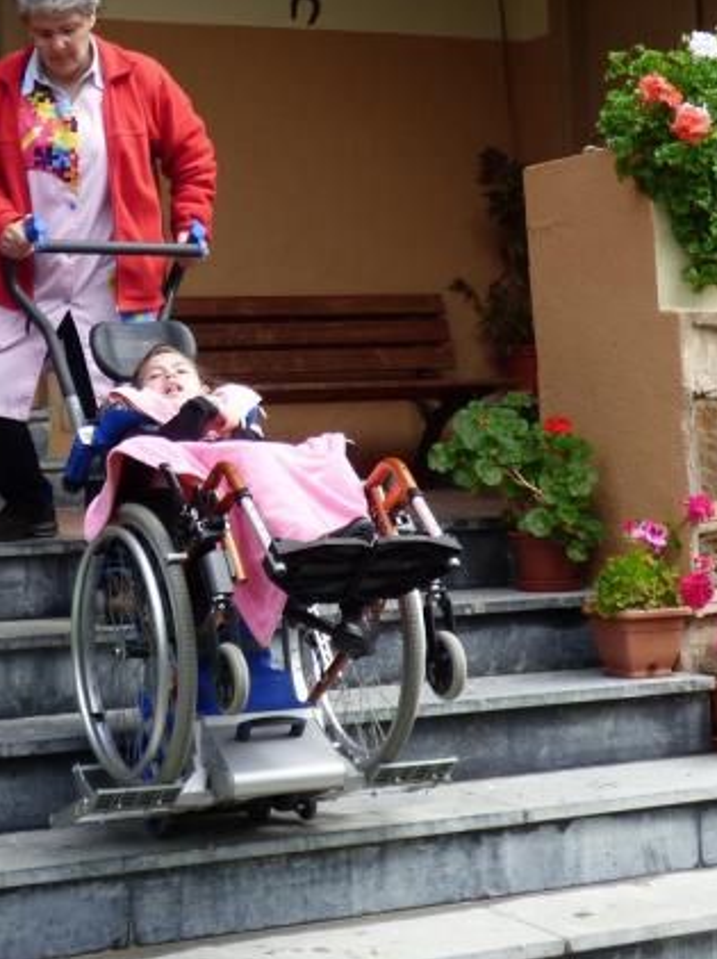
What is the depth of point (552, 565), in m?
4.82
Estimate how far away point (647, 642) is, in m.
4.50
